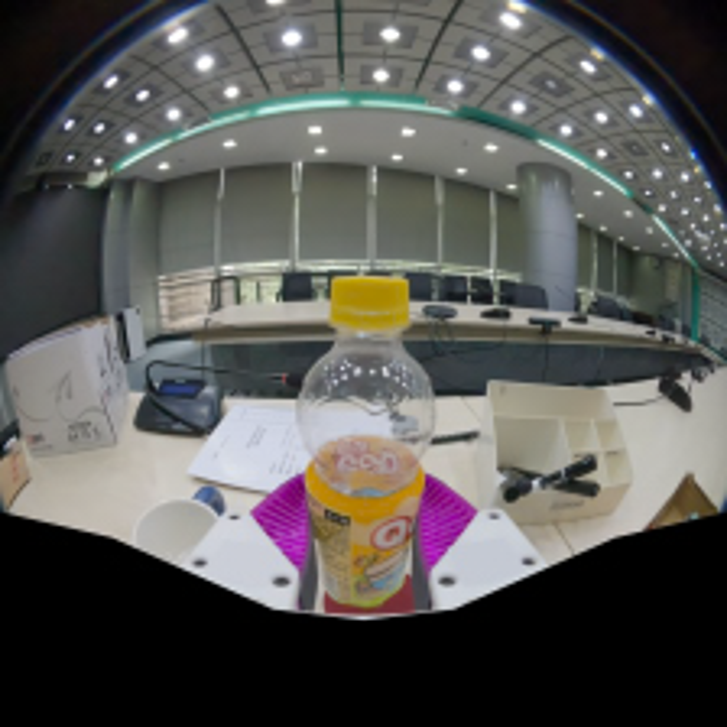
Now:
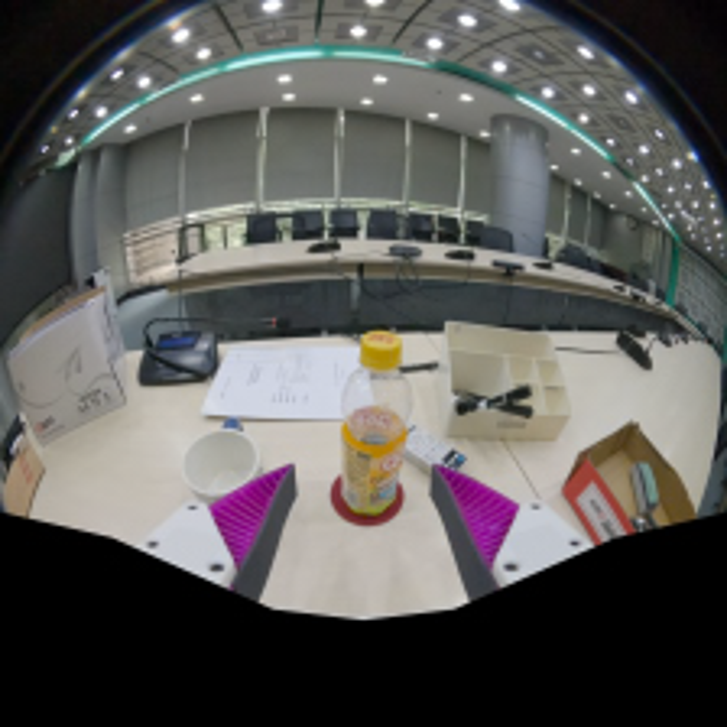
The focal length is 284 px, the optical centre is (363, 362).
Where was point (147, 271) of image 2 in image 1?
[181, 318]
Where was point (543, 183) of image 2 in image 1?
[571, 233]
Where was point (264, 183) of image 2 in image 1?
[299, 241]
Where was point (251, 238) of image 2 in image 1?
[286, 297]
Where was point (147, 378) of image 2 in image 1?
[142, 422]
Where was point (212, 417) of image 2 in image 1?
[199, 478]
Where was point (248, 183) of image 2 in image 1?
[283, 239]
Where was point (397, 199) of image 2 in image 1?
[431, 261]
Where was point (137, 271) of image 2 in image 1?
[171, 316]
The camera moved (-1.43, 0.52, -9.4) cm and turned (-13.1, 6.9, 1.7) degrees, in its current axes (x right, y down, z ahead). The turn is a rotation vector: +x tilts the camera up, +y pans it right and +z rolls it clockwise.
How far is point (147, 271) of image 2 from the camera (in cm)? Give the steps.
In image 1: (181, 318)
Lens distortion: too large to triangulate
Depth ~ 382.6 cm
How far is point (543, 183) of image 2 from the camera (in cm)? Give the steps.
In image 1: (571, 233)
Lens distortion: too large to triangulate
Depth ~ 296.1 cm
